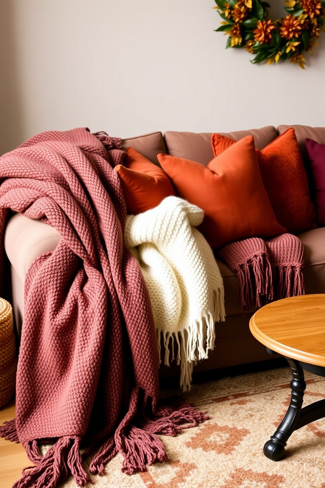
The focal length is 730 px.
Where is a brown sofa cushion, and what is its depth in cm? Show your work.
Pixel: (203, 142)
Edges: (166, 148), (277, 134)
Apparent span = sqrt((277 - 166)^2 + (148 - 134)^2) = 112 px
Physical span: about 55.9 cm
Depth = focal length * physical span / apparent span = 730 * 55.9 / 112 = 364.3 cm
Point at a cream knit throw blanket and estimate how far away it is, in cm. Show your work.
Pixel: (178, 279)
Edges: (162, 202), (188, 388)
Apparent span = sqrt((188 - 162)^2 + (388 - 202)^2) = 188 px
Physical span: about 73.8 cm
Depth = focal length * physical span / apparent span = 730 * 73.8 / 188 = 286.6 cm
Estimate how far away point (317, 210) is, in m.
3.739
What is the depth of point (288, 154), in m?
3.656
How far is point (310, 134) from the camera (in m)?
3.952
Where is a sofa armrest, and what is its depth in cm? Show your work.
Pixel: (25, 253)
Edges: (18, 336), (32, 219)
Apparent span = sqrt((32 - 18)^2 + (336 - 219)^2) = 118 px
Physical span: about 45.9 cm
Depth = focal length * physical span / apparent span = 730 * 45.9 / 118 = 284.0 cm
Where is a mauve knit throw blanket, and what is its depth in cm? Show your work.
Pixel: (266, 269)
Edges: (231, 269), (303, 267)
Apparent span = sqrt((303 - 231)^2 + (269 - 267)^2) = 72 px
Physical span: about 30.2 cm
Depth = focal length * physical span / apparent span = 730 * 30.2 / 72 = 306.2 cm
